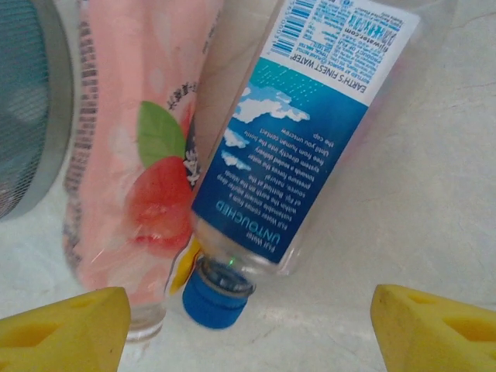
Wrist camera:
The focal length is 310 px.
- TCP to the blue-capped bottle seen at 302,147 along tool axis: 0.03 m
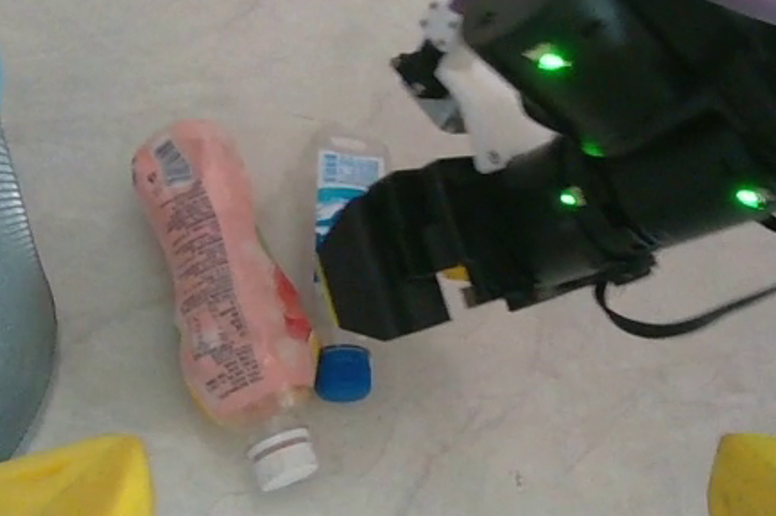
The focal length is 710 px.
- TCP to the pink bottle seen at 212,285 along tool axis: 0.23 m
